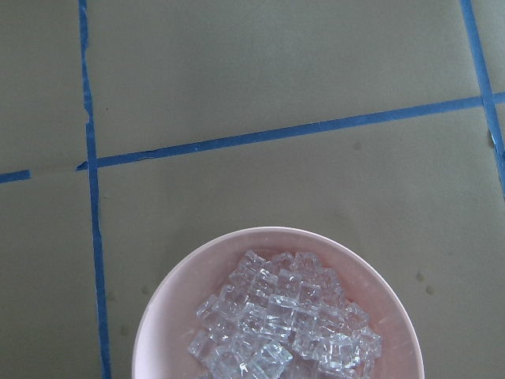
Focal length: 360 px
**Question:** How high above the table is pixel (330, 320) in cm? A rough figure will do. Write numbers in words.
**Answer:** Four centimetres.

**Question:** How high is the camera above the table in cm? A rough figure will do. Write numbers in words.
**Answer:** Thirty-six centimetres.

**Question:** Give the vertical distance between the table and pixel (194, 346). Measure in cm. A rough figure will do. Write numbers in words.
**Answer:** Four centimetres.

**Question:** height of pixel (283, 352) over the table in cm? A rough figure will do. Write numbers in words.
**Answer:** Five centimetres.

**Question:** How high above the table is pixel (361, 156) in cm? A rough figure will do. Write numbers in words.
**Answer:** Zero centimetres.

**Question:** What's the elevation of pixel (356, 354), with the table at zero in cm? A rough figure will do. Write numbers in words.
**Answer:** Five centimetres.

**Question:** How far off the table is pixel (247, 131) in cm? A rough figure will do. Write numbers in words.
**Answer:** Zero centimetres.

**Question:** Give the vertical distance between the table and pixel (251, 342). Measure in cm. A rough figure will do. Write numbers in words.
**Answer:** Five centimetres.

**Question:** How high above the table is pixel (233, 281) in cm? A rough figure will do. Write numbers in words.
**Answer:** Four centimetres.

